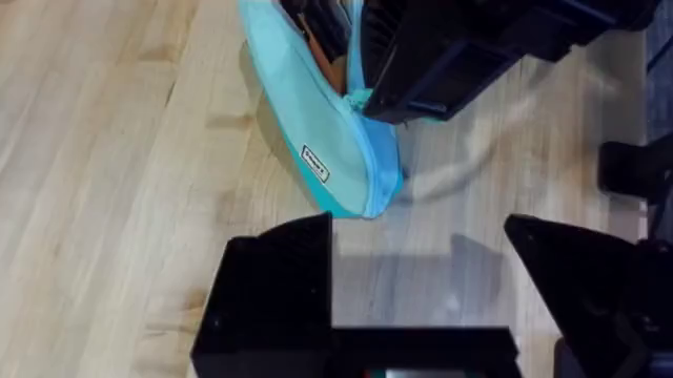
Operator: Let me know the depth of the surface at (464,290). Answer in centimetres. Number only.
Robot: 31.9
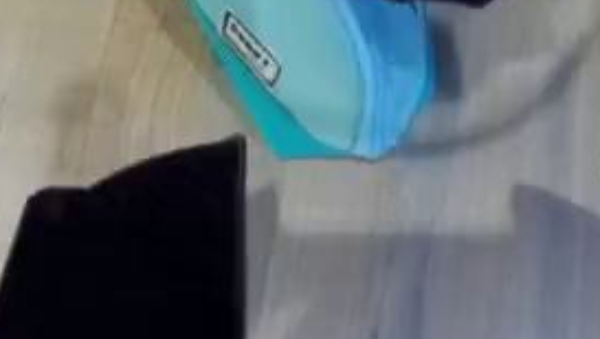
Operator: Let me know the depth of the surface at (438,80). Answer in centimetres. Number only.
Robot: 34.9
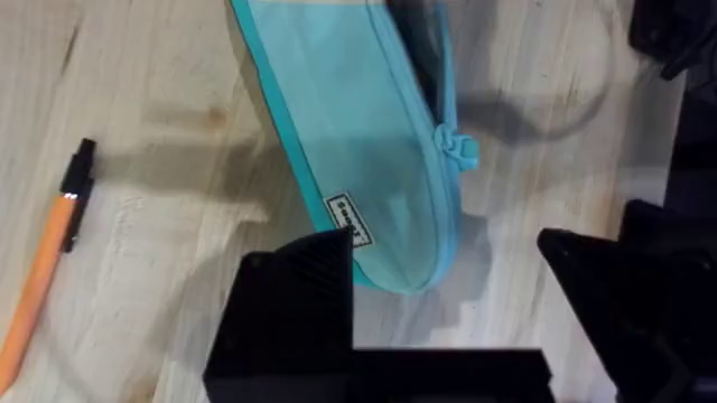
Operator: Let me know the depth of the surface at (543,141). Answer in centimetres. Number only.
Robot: 31.6
